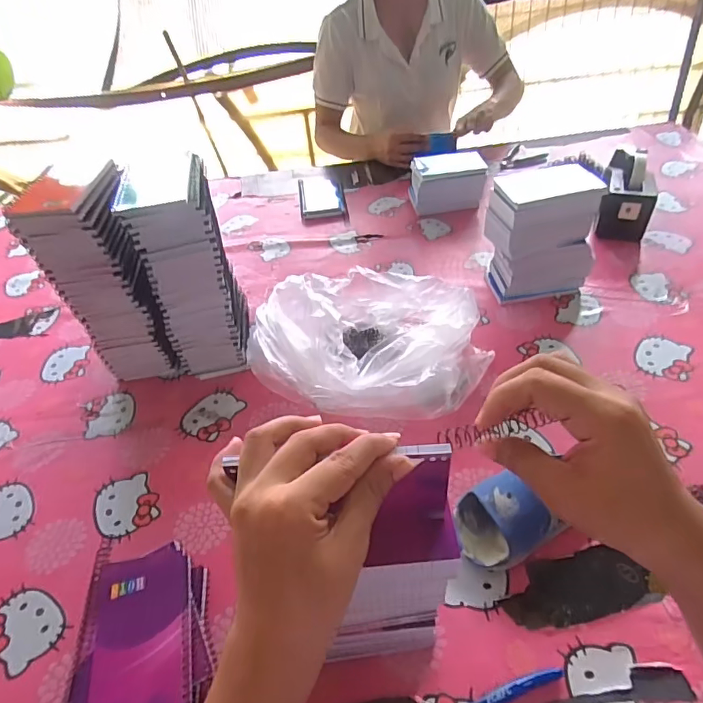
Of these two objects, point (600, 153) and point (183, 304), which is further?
point (600, 153)

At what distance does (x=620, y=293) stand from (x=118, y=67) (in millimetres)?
1685

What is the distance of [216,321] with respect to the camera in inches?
26.12

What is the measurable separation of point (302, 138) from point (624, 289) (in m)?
1.32

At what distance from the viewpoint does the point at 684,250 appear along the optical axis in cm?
84.5

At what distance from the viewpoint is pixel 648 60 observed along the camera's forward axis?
5.567 ft

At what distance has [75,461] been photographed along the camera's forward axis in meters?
0.63

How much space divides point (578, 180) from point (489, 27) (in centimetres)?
78.4

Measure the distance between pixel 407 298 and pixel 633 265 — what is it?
1.444 feet

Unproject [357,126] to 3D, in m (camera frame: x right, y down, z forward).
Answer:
(0.019, -0.651, 1.391)

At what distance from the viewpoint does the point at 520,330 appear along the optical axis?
74.0cm

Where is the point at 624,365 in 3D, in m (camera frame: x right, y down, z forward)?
(0.384, 0.020, 0.676)

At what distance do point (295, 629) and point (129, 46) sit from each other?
1.85 meters

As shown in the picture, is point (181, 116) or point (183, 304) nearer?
point (183, 304)

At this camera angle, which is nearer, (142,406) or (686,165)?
(142,406)

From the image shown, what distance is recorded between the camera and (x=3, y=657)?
0.48 m

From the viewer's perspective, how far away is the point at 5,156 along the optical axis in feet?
5.30

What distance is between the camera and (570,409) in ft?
0.78

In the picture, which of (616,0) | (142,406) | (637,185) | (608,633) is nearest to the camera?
(608,633)

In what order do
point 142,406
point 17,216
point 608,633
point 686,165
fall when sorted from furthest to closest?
point 686,165, point 142,406, point 17,216, point 608,633

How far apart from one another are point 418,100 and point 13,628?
4.322 ft

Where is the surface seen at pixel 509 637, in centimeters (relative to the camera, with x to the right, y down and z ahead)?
(14.9, 27.0, 45.3)

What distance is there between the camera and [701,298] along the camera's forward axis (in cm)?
75.9
